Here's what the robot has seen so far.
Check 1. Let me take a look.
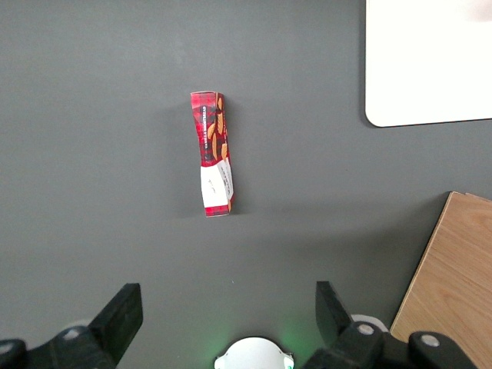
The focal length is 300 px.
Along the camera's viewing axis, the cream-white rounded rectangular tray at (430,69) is 560 mm out.
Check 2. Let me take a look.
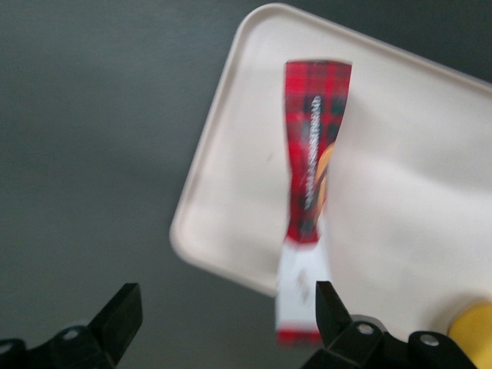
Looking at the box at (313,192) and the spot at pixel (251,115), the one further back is the spot at pixel (251,115).
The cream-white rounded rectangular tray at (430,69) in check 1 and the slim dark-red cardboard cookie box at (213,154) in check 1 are 440 mm apart.
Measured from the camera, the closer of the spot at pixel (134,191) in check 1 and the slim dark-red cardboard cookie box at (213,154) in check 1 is the slim dark-red cardboard cookie box at (213,154) in check 1.
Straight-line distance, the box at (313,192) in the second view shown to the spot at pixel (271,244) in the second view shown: 98 mm.
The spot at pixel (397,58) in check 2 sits 269 mm from the camera.
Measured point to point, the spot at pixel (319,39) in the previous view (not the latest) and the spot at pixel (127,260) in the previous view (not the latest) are 596 mm apart.
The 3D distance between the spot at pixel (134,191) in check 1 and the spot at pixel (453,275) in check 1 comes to 636 mm.
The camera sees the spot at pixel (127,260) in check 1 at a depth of 652 mm.
